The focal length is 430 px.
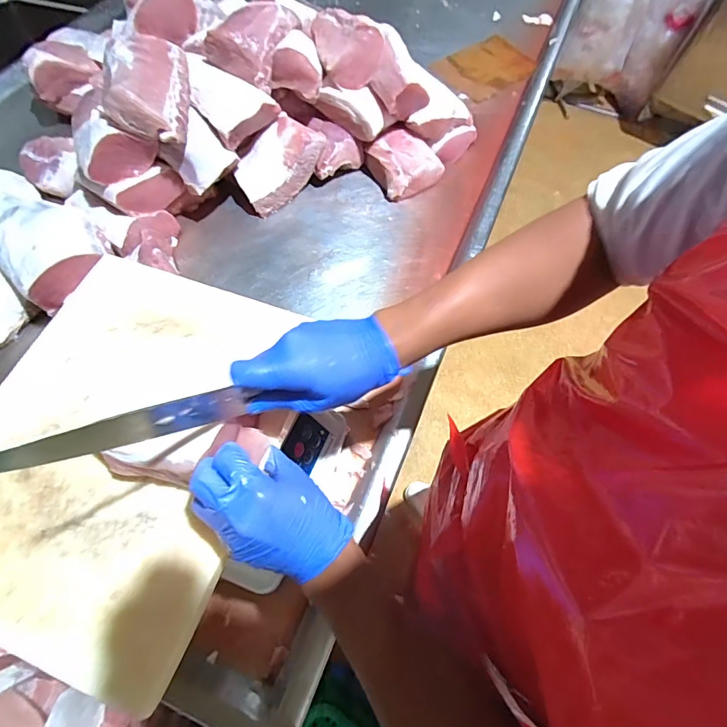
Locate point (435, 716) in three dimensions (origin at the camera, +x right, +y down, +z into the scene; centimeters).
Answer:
(5.1, 25.0, 30.3)

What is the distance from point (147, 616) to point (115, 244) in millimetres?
567

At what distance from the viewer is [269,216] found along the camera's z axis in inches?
31.68

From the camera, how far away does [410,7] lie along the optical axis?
46.88 inches

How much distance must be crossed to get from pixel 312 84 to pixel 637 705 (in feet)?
2.940

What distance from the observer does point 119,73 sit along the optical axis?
627mm

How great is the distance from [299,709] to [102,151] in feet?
2.609

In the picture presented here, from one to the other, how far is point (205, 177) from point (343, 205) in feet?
0.823

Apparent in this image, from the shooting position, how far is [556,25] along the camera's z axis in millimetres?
1161

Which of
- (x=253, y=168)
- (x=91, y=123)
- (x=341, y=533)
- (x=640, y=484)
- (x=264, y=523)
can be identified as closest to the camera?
(x=640, y=484)

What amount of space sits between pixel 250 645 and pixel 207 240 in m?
0.641

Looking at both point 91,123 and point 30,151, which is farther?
point 30,151

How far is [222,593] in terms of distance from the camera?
0.514 m

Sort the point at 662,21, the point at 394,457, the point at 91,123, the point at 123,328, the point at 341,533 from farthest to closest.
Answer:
the point at 662,21, the point at 91,123, the point at 394,457, the point at 123,328, the point at 341,533

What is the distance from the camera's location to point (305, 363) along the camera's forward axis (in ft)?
1.116

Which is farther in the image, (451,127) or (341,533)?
(451,127)

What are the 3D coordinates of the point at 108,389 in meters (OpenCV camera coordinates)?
(-0.274, 0.028, 0.459)

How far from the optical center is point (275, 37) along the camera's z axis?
29.15 inches

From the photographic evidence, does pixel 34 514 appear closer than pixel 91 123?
Yes

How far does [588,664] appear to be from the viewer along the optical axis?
147 mm

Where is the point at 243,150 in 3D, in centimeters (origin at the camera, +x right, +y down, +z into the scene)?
(-22.1, -39.2, 78.7)

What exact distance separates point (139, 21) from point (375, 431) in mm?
856

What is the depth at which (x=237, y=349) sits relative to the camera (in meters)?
0.466
